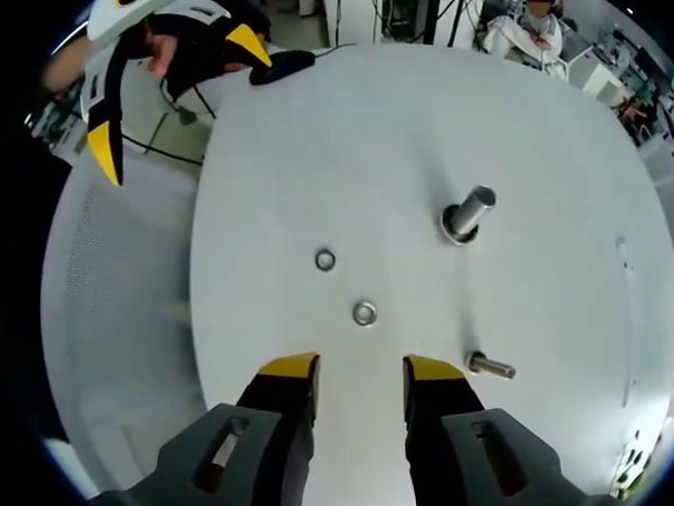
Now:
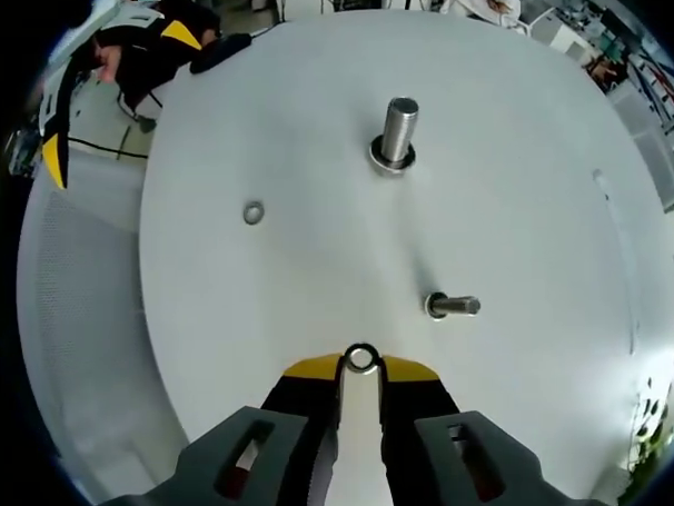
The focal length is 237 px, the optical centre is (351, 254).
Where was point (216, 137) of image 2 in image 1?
[282, 168]
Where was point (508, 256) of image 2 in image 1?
[536, 321]
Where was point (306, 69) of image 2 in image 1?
[375, 110]
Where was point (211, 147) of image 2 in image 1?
[278, 178]
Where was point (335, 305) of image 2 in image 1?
[393, 354]
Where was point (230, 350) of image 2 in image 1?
hidden
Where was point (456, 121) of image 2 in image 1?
[510, 190]
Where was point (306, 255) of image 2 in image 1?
[373, 308]
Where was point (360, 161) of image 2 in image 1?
[427, 224]
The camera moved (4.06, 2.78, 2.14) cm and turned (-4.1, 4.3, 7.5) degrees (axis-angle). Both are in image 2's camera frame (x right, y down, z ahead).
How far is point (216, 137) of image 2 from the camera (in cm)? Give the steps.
In image 1: (282, 168)
Lens distortion: too large to triangulate
Estimated depth ~ 19.6 cm
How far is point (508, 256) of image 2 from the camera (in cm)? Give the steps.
In image 1: (536, 321)
Lens distortion: too large to triangulate
Estimated depth ~ 16.6 cm
